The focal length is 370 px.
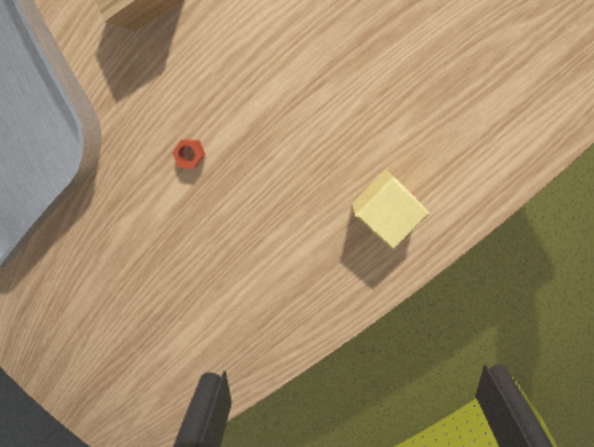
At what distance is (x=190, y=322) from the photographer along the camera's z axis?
0.252 metres

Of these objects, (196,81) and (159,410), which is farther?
(159,410)

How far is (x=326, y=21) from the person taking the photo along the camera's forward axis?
7.37 inches

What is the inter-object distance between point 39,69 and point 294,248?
0.219 m

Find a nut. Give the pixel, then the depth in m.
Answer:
[180, 156], 0.212 m

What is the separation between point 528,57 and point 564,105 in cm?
3.9

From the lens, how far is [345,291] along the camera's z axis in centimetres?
23.5

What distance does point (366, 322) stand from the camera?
9.47 inches

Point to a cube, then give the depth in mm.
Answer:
(389, 209), 188 mm

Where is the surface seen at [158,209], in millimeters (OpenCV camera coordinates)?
(-89, -10, 228)

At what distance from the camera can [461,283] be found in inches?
46.41

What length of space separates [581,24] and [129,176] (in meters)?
0.310

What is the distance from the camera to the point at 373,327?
1256 millimetres

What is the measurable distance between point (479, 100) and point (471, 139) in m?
0.024

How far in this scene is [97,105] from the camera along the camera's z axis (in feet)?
0.689

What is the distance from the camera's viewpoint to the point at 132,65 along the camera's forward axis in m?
0.201

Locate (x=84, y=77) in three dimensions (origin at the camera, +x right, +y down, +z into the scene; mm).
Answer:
(-139, -98, 205)
